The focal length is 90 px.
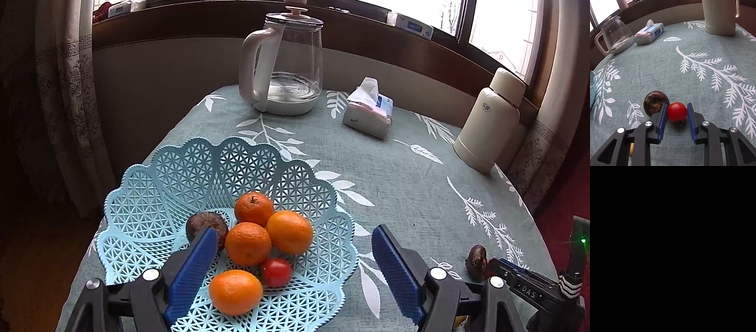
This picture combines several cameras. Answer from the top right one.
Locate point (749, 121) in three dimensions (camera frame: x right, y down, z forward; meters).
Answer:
(0.110, 0.055, 0.091)

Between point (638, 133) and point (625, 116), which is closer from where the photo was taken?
point (638, 133)

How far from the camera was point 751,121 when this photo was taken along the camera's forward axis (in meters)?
0.088

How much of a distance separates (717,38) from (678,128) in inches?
10.56

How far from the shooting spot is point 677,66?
0.204 metres

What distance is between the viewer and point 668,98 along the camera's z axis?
0.477 feet

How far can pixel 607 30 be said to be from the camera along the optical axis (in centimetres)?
31.7

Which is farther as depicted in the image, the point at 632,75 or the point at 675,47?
the point at 675,47

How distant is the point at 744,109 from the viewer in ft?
0.341

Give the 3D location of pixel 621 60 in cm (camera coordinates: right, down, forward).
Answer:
(-20.0, -8.7, 31.1)

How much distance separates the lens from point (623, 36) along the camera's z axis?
0.378 metres

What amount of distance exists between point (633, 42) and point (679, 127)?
48.6 centimetres

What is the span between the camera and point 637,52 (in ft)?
0.992

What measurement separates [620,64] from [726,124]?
0.349 metres

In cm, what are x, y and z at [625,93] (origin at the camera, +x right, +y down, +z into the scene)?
(-11.4, 2.6, 19.8)

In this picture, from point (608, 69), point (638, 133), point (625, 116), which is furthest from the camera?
point (608, 69)

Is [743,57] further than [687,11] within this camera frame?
No

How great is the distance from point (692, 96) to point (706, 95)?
0.075ft

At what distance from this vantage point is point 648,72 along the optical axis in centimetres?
22.0

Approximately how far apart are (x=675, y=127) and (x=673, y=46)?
22.0 cm

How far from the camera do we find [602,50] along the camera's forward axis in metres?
0.347

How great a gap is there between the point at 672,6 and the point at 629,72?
47.8cm

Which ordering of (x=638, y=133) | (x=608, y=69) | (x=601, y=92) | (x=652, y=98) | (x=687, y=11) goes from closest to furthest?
(x=638, y=133) → (x=652, y=98) → (x=601, y=92) → (x=608, y=69) → (x=687, y=11)
